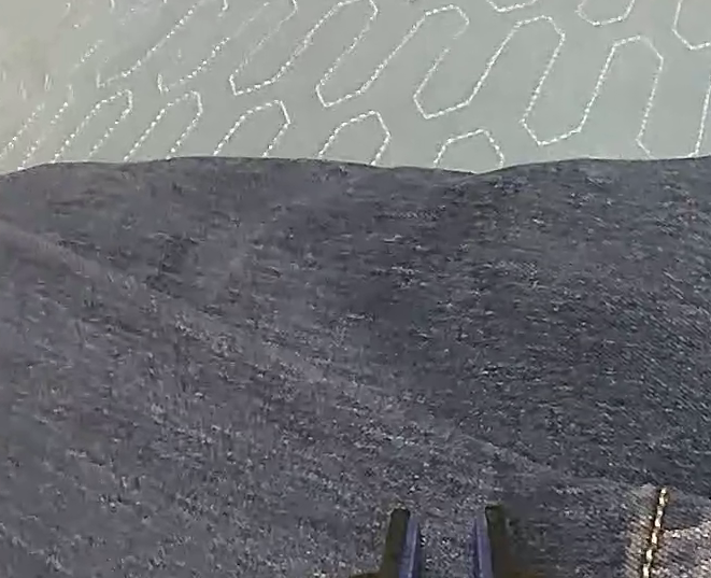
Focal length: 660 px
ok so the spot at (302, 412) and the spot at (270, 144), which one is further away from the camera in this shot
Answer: the spot at (270, 144)
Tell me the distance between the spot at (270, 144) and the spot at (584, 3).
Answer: 13.1 cm
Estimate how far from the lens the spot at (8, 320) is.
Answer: 17.7 cm
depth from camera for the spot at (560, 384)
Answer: 12.9 cm
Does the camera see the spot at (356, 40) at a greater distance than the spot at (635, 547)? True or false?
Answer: true
